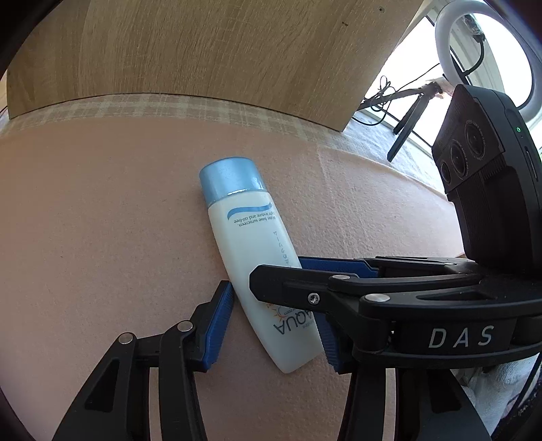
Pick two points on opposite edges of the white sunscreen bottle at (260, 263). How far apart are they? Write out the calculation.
Physical span ≈ 4.4 cm
Edge pixels: (228, 276), (294, 250)
Span in pixels = √((294 - 228)² + (276 - 250)²) = 71 px
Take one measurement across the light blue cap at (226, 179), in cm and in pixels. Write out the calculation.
Physical span ≈ 4.0 cm
Edge pixels: (201, 187), (258, 171)
Span in pixels = √((258 - 201)² + (187 - 171)²) = 59 px
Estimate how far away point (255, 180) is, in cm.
13.7
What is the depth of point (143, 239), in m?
0.119
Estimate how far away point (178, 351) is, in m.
0.059
